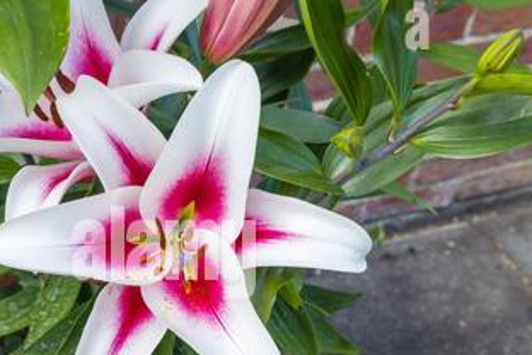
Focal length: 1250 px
Width of the lily petal seen at [210, 154] please. In cm, please. Roughly is fine. 4
Compute the depth of the lily petal seen at [210, 154] in camera coordinates. In cm, please. Roughly is fine. 59
I need the actual distance from the lily petal seen at [210, 154] to the white lily flower seen at [174, 239], not the on-screen one. In cm, please. Roughly is fine. 5
